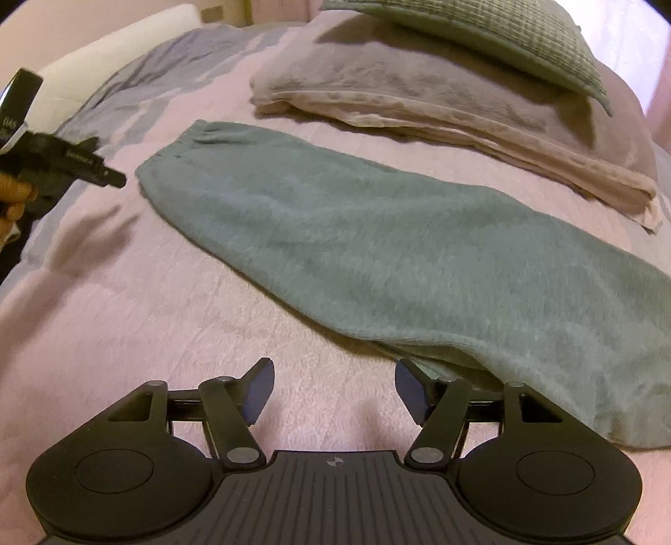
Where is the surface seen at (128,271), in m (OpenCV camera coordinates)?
(-0.207, -0.018, 0.272)

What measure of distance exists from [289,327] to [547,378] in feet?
0.662

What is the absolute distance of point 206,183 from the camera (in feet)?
1.062

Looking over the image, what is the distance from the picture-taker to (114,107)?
20.33 inches

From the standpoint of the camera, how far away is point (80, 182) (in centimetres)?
37.9

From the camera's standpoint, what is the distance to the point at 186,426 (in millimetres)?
168

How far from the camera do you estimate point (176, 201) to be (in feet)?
1.029

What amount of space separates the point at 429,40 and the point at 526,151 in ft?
0.708

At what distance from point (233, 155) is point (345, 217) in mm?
187

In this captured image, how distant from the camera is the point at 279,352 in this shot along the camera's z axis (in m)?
0.227

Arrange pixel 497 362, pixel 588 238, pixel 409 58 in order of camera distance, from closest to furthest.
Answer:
1. pixel 497 362
2. pixel 588 238
3. pixel 409 58

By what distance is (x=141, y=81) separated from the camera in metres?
0.600

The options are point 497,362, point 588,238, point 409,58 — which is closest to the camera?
point 497,362

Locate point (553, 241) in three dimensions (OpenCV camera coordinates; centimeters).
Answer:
(23.1, -5.0, 26.2)

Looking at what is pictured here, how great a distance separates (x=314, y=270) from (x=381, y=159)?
7.66 inches

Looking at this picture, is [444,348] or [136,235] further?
[136,235]

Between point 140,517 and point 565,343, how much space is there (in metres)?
0.284

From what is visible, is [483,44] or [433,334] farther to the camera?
[483,44]

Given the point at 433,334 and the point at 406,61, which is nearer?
the point at 433,334

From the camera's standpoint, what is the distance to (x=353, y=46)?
0.366 metres

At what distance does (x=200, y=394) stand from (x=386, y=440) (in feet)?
0.491

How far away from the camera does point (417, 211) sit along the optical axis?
28.7cm

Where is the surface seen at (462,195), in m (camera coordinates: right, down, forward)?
(0.139, -0.099, 0.300)
